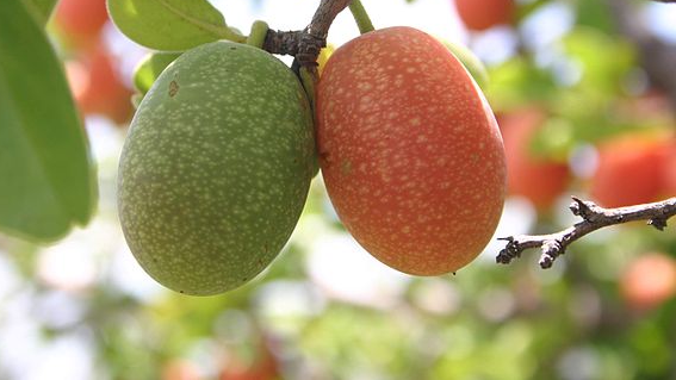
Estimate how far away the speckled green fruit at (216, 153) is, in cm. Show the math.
Opposite edges: (216, 41), (216, 295)
Real size ≈ 3.2 cm
Size in the image = 295 − 41 = 254 px
Focal length ≈ 1470 px
Depth = focal length × real size / size in the image = 1470 × 3.2 / 254 = 18.5 cm
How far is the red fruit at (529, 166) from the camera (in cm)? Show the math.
Opposite edges: (529, 108), (543, 210)
Real size ≈ 3.1 cm
Size in the image = √((543 − 529)² + (210 − 108)²) = 103 px
Depth = focal length × real size / size in the image = 1470 × 3.1 / 103 = 44.2 cm
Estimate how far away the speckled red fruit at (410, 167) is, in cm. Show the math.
Opposite edges: (410, 27), (410, 274)
Real size ≈ 3.2 cm
Size in the image = 274 − 27 = 247 px
Depth = focal length × real size / size in the image = 1470 × 3.2 / 247 = 19.0 cm
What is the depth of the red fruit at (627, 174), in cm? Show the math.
Opposite edges: (590, 179), (667, 179)
Real size ≈ 2.1 cm
Size in the image = 667 − 590 = 77 px
Depth = focal length × real size / size in the image = 1470 × 2.1 / 77 = 40.1 cm
